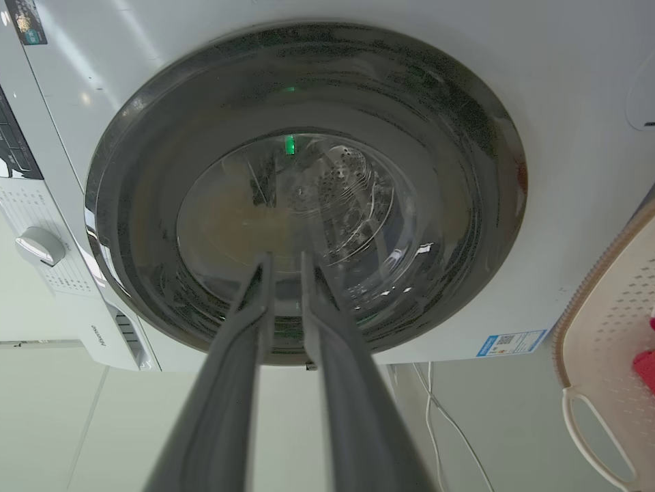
Operator: the point at (100,440) or the point at (327,253) nearer to camera
Reply in plain English.
Robot: The point at (327,253).
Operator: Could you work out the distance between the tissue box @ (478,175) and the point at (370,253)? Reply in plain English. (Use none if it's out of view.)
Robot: none
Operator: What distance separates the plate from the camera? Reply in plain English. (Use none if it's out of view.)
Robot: none
